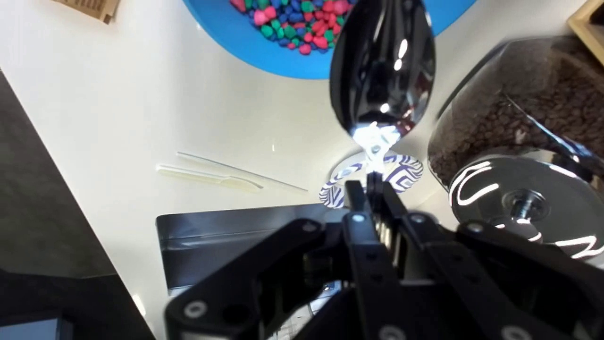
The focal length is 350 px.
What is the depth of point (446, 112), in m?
0.389
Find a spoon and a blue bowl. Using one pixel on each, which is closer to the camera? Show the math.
Spoon: pixel (382, 62), depth ≈ 13.8 cm
Blue bowl: pixel (225, 24), depth ≈ 19.9 cm
Comparison: 13.8 < 19.9
Closer to the camera: spoon
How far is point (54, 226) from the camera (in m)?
2.397
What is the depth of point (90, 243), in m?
2.748
